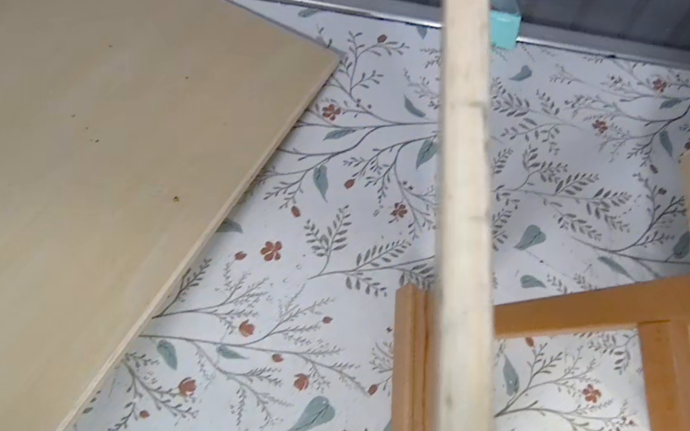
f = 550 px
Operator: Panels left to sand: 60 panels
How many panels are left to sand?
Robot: There are 60 panels left to sand.
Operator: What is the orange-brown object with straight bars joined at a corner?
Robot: It looks like part of a wooden frame.
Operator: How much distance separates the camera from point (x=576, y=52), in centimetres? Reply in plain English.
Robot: In camera coordinates, point (x=576, y=52) has a depth of 54.1 centimeters.
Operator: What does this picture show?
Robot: A pale wooden board, a light wooden strip and an orange-brown wooden frame are seen against a white surface patterned with leafy branches and red flowers.
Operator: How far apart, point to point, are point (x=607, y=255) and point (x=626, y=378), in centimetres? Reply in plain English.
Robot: Point (x=626, y=378) lies at a distance from point (x=607, y=255) of about 10.1 centimeters.
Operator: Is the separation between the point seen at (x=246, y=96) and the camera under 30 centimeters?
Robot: nope
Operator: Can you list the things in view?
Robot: There is a flat pale wooden board, a light wooden strip, an orange-brown wooden frame, a floral-patterned surface and a small teal object.
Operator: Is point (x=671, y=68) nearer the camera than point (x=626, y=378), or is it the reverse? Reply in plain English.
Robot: For point (x=671, y=68) versus point (x=626, y=378), closer to the camera is point (x=626, y=378).
